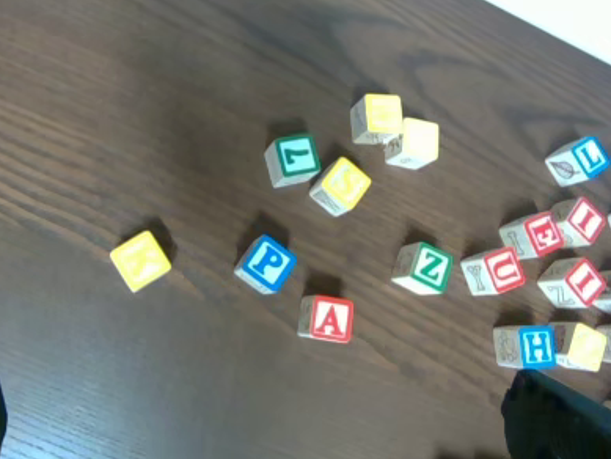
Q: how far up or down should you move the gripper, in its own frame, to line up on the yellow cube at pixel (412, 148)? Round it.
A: 5 cm down
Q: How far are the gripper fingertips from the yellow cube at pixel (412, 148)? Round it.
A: roughly 34 cm
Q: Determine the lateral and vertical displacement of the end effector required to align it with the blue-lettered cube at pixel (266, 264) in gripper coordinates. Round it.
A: 1 cm to the right, then 11 cm down
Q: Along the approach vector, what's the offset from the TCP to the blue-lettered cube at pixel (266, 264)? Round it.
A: roughly 23 cm
